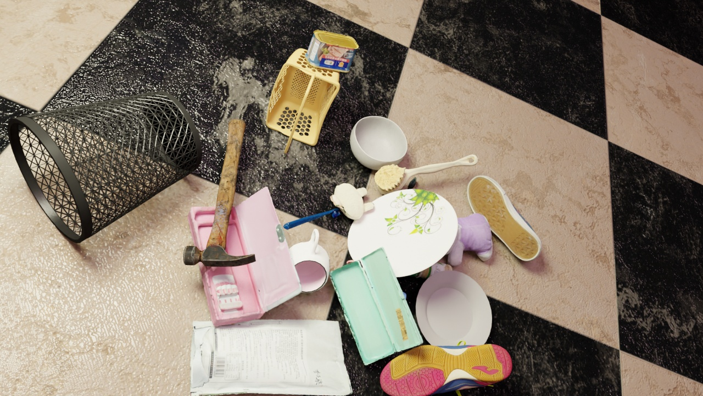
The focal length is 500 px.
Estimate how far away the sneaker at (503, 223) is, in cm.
119.5
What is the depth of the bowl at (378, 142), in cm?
117.4
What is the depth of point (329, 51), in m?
1.017
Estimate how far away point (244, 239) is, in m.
0.889
